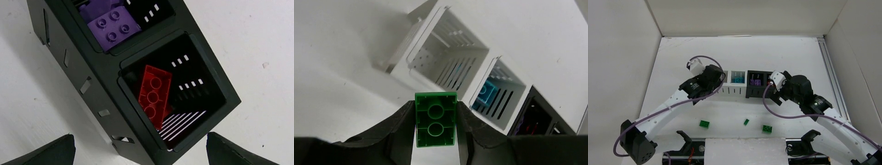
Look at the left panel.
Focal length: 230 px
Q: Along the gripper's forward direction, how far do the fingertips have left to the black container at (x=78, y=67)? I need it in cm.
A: Roughly 7.3 cm.
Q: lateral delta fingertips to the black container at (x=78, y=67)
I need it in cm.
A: About 5.5 cm to the left, I think.
